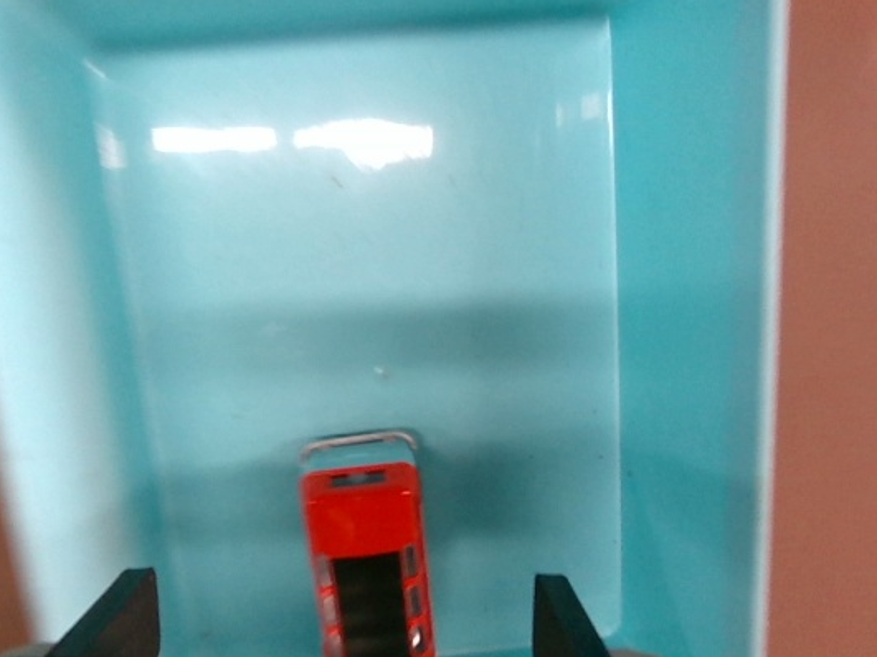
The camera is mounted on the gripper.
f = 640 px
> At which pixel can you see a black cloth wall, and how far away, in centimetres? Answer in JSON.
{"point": null, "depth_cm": null}
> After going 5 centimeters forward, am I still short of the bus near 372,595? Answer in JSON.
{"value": true}
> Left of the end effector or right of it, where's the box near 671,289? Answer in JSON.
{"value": "right"}
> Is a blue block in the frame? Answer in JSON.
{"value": false}
